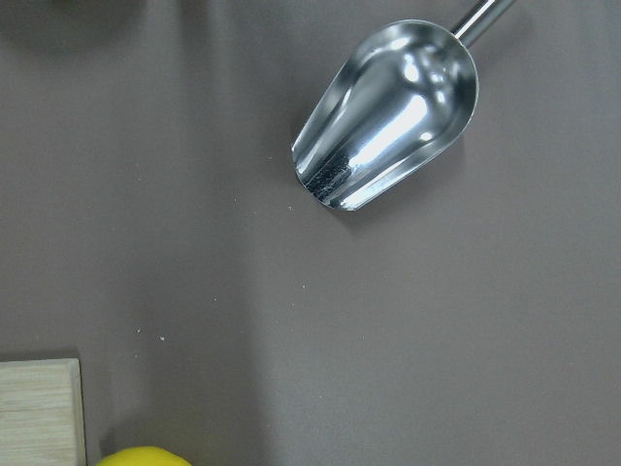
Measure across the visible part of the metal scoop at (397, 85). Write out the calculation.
Physical size ≈ 9.7 cm
Edge pixels: (355, 51), (459, 135)
Apparent size = √((459 − 355)² + (135 − 51)²) = 134 px
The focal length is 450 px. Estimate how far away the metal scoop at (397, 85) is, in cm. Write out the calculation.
Distance = focal length × physical size ÷ apparent size = 450 × 9.7 ÷ 134 = 32.6 cm
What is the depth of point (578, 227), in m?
0.35
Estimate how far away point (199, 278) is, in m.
0.36
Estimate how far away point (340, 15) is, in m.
0.36
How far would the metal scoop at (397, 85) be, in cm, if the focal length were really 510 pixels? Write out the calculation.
Distance = focal length × physical size ÷ apparent size = 510 × 9.7 ÷ 134 = 36.9 cm
